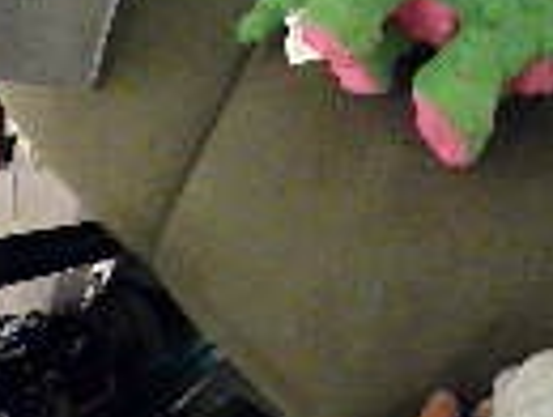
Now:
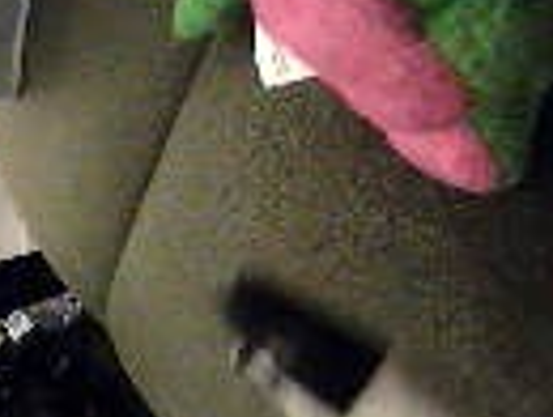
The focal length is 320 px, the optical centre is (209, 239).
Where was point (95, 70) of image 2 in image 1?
[171, 66]
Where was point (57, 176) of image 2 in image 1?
[127, 141]
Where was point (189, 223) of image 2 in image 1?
[239, 150]
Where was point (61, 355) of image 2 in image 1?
[78, 335]
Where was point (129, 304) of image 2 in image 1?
[187, 221]
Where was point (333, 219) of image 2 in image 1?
[322, 131]
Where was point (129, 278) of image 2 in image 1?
[190, 201]
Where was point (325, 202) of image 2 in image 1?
[317, 123]
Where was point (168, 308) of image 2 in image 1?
[220, 213]
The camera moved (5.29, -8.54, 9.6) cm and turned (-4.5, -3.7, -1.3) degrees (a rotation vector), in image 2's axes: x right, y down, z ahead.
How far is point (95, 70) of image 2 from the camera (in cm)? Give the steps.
In image 1: (171, 66)
Lens distortion: too large to triangulate
Estimated depth ≈ 17.1 cm
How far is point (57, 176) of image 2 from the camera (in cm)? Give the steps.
In image 1: (127, 141)
Lens distortion: too large to triangulate
Estimated depth ≈ 23.2 cm
